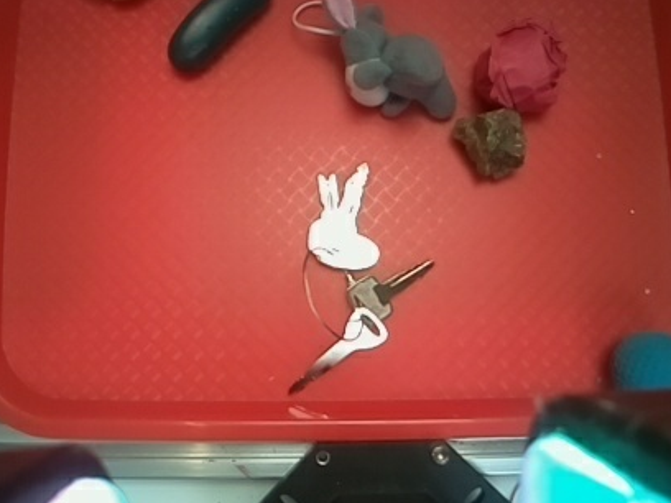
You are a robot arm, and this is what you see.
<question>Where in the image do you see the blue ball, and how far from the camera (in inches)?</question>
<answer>x=650, y=362, 11 inches</answer>
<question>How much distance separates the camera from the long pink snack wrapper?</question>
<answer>I can't answer that: there isn't a long pink snack wrapper in the photo.</answer>
